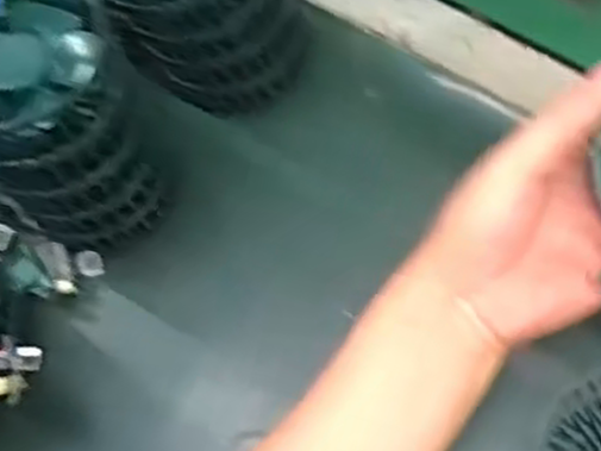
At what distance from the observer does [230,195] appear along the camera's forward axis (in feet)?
1.797

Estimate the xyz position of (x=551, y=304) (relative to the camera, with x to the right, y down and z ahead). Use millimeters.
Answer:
(109, 34, 402)

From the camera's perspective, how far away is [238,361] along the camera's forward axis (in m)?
0.562

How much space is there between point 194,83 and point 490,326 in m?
0.215

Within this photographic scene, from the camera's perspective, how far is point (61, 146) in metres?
0.444

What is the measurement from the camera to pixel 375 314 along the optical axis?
401mm

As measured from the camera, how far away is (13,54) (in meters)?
0.464

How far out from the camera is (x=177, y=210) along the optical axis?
53.9 cm

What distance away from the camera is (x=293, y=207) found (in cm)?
55.8

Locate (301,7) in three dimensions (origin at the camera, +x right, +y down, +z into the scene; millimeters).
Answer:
(2, -116, 526)

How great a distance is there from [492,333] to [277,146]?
0.651 feet

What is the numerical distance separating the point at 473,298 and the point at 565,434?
4.09 inches

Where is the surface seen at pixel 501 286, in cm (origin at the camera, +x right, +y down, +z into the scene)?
(8.5, 2.6, 39.7)

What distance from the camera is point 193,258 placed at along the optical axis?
0.548 metres

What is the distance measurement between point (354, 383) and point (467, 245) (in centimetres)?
7.4

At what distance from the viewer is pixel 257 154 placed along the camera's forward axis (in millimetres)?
547
